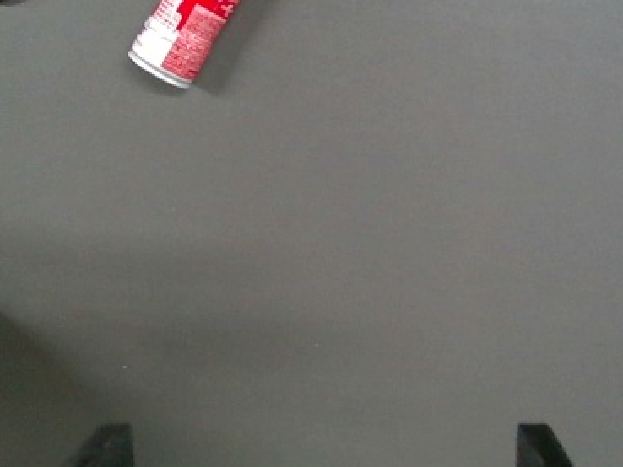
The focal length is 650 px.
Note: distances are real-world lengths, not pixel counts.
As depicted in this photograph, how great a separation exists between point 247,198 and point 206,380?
17.5 centimetres

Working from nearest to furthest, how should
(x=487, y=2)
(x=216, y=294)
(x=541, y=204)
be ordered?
1. (x=487, y=2)
2. (x=541, y=204)
3. (x=216, y=294)

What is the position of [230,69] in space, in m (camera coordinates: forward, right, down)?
(0.536, -0.066, -0.135)

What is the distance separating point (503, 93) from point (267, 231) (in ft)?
0.756

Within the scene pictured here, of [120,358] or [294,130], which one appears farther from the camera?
[120,358]

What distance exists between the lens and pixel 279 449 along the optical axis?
61.8 cm

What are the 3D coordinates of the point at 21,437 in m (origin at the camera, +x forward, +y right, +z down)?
(0.635, -0.272, 0.192)

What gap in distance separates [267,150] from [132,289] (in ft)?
0.571

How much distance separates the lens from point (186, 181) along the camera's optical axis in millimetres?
562

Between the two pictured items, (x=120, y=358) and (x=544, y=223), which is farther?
(x=120, y=358)

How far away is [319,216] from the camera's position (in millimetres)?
560

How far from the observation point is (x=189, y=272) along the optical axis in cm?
58.1

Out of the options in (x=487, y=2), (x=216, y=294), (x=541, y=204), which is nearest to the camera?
(x=487, y=2)

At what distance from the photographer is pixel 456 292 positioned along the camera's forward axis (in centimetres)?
56.7

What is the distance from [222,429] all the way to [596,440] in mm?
349

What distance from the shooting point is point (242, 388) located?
60.5cm

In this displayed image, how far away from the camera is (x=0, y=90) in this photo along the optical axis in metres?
0.555

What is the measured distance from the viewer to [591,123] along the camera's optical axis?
52.2cm

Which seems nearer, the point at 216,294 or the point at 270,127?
the point at 270,127

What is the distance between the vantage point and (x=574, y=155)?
20.84 inches

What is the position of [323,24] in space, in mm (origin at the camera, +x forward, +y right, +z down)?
(521, 10, -169)

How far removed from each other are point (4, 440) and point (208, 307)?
0.241 meters

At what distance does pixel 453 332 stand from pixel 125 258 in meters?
0.296
